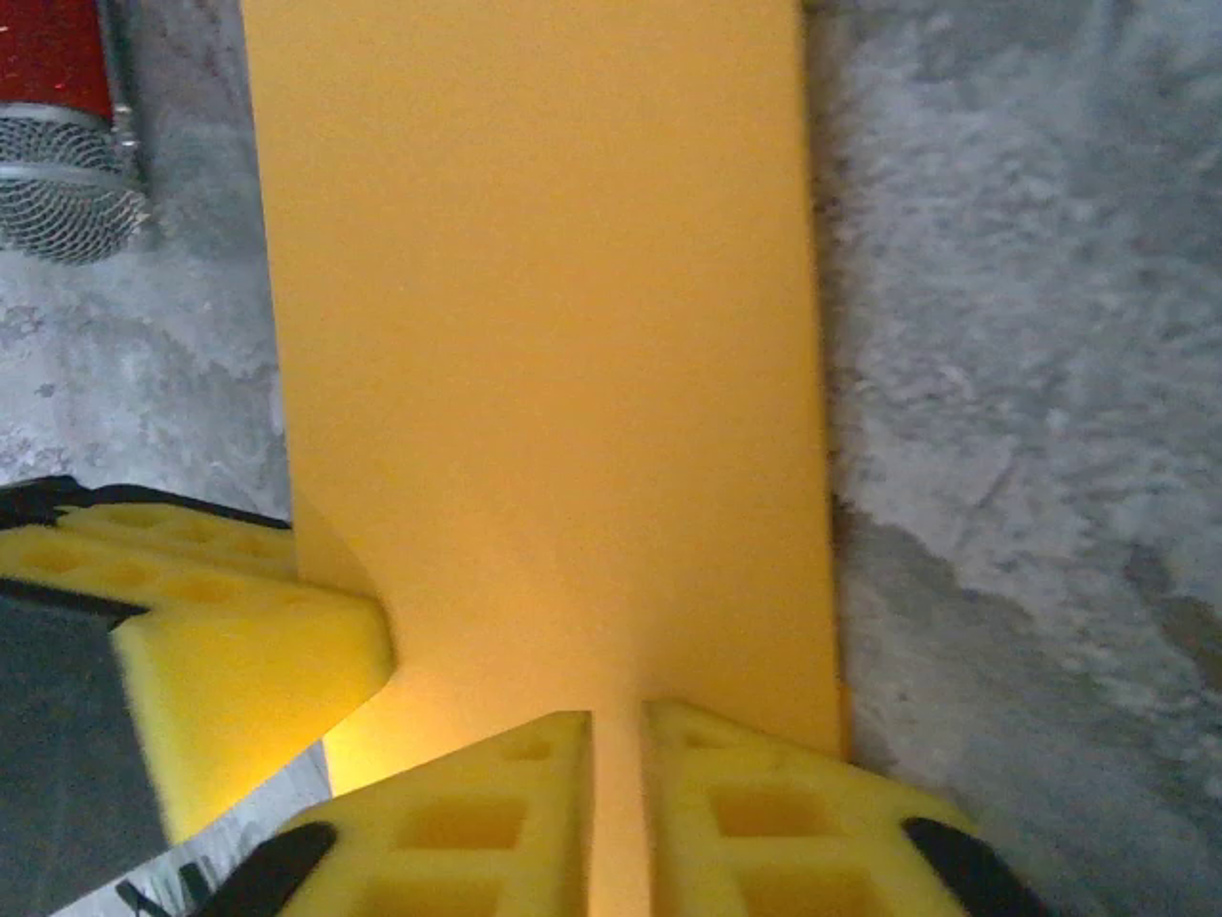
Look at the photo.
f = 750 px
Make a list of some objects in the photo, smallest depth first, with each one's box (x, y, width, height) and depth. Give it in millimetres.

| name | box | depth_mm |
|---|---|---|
| orange rectangular board | [244, 0, 598, 917] | 91 |
| red microphone | [0, 0, 145, 264] | 238 |

